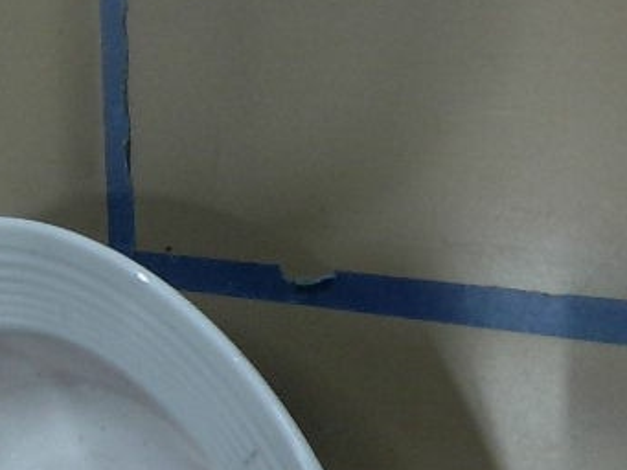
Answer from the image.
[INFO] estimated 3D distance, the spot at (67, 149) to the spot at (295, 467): 4.9in.
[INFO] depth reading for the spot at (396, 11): 7.8in.
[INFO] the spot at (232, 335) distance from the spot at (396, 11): 3.7in.
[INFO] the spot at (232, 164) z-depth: 8.9in.
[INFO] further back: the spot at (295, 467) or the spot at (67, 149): The spot at (67, 149).
